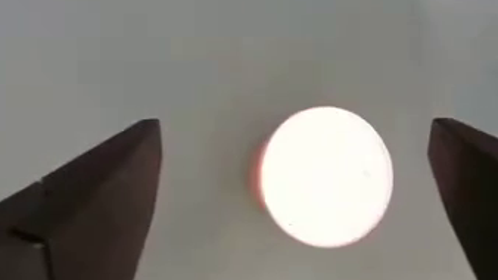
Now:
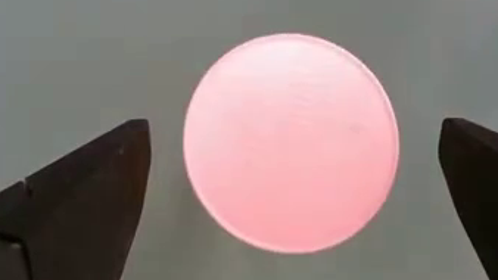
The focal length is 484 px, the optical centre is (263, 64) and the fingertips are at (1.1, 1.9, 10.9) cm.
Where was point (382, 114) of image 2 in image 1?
[383, 163]
